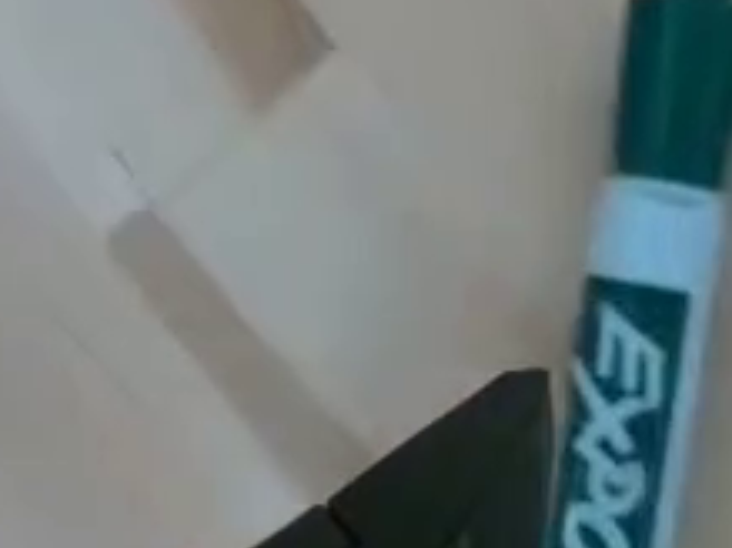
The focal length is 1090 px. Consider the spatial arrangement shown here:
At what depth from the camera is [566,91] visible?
0.505 feet

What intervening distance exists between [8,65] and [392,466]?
0.116 metres

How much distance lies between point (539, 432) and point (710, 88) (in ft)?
0.216

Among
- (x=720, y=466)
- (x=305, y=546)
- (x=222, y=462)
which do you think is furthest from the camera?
(x=222, y=462)

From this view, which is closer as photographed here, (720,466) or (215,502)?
(720,466)

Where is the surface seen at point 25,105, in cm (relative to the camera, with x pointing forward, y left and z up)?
(17.6, 4.8, 2.5)

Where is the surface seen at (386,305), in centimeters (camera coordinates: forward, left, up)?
(16.1, -0.4, -0.5)

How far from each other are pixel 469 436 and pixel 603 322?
0.054 meters

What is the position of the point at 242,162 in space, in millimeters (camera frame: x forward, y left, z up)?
(167, 17, 16)

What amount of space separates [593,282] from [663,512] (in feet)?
0.103

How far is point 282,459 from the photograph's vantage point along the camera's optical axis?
0.165m

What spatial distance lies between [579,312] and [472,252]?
0.066ft

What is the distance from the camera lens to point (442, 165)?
6.25 inches

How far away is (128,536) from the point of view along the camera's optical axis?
17.1 cm

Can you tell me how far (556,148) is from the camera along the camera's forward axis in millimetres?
154

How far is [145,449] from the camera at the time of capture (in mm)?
171

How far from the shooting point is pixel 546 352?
0.507ft

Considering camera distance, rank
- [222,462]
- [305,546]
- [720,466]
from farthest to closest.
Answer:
[222,462]
[720,466]
[305,546]

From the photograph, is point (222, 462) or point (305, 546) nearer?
point (305, 546)

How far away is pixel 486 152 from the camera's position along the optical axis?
0.157m

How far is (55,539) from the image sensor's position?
17.4 cm

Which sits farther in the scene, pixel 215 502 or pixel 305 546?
pixel 215 502

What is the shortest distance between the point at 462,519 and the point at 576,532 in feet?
0.224
